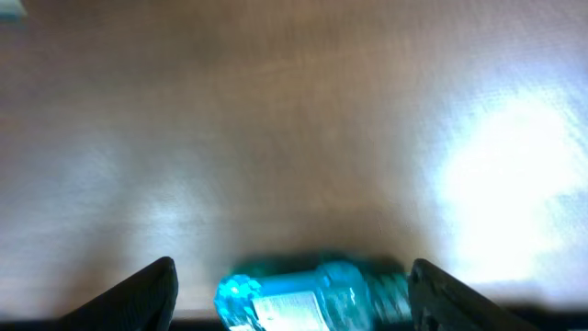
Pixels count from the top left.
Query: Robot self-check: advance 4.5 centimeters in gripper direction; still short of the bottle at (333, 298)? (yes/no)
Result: Yes.
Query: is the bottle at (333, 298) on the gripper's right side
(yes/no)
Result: Yes.
